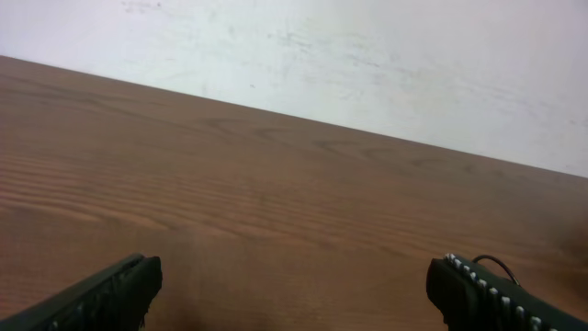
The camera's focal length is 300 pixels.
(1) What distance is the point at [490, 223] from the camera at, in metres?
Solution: About 0.471 metres from the camera.
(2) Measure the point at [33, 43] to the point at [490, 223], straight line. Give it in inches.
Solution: Approximately 31.8 inches.
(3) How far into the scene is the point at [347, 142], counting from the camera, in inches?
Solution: Its depth is about 22.7 inches.
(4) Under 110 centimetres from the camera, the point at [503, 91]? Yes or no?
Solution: yes
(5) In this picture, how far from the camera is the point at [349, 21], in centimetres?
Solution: Roughly 52.5 centimetres from the viewpoint.
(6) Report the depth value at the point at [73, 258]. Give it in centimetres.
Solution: The point at [73, 258] sits about 24.8 centimetres away.
